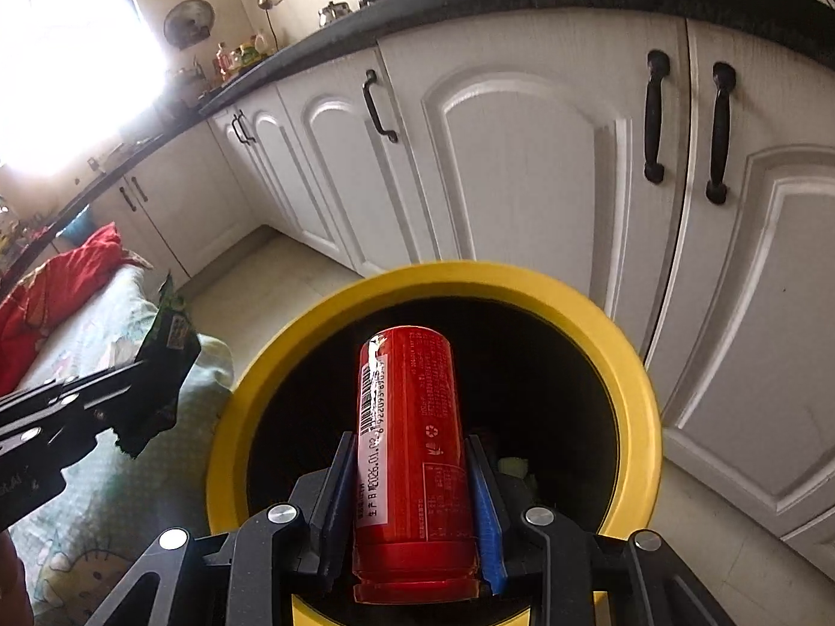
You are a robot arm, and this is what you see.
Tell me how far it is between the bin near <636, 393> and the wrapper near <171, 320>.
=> Straight line: 22.3 cm.
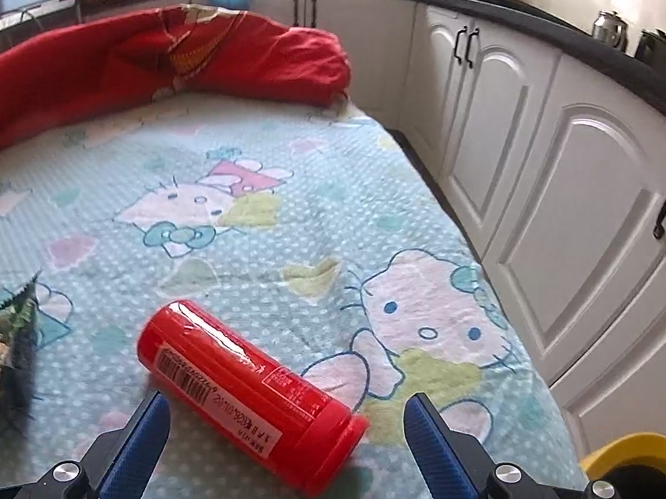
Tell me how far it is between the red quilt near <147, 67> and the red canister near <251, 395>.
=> Straight line: 41.5 cm.
